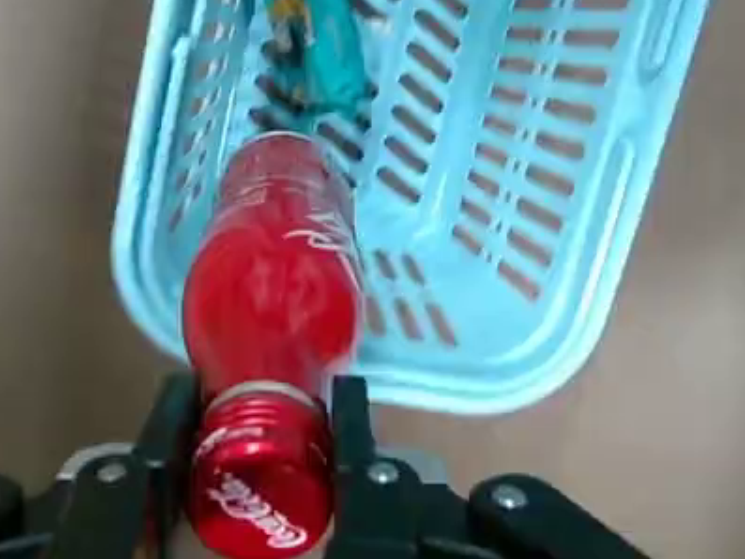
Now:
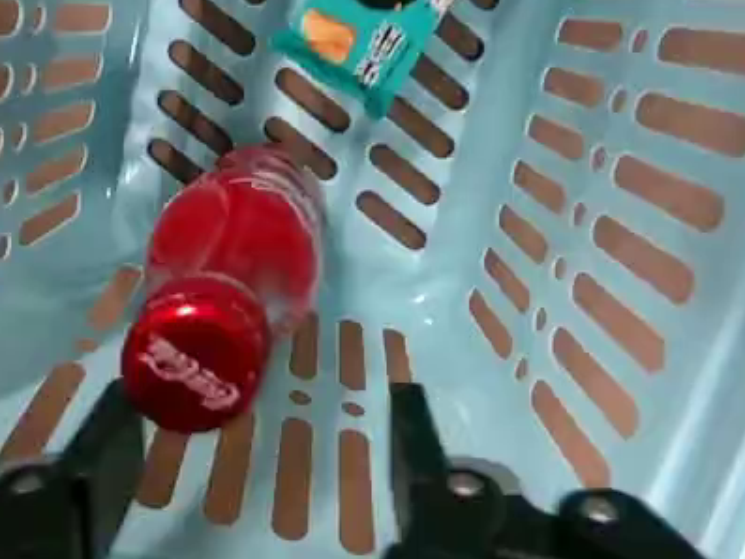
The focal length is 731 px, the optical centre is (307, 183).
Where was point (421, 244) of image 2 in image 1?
[419, 198]
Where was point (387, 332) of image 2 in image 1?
[403, 256]
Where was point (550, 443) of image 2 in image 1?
[509, 288]
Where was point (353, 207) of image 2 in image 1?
[375, 177]
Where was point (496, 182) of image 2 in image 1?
[464, 156]
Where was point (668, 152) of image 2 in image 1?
[560, 126]
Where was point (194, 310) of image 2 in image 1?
moved
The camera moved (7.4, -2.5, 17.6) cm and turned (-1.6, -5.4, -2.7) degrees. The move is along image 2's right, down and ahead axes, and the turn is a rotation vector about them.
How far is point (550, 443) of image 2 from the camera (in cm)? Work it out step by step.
In image 1: (509, 288)
Lens distortion: small
Corrected for the turn = (509, 288) rotated by (1.6, 5.4, 2.7) degrees = (579, 281)
Disparity in y = 281 - 443 = -162 px
Pixels from centre = 281 - 183 = 98 px
Depth = (focal length * move down - pixels from centre * move ahead) / disparity = (731 * (-2.5) - 98 * 17.6) / (-162) = (-1827.5 - 1724.8) / (-162) = -3552.3 / (-162) = 21.9 cm
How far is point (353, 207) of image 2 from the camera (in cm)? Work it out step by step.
In image 1: (375, 177)
Lens distortion: small
Corrected for the turn = (375, 177) rotated by (1.6, 5.4, 2.7) degrees = (446, 161)
Disparity in x = 446 - 353 = 93 px
Pixels from centre = 446 - 307 = 139 px
Depth = (focal length * move right - pixels from centre * move ahead) / disparity = (731 * 7.4 - 139 * 17.6) / 93 = (5409.4 - 2446.4) / 93 = 2963 / 93 = 31.9 cm
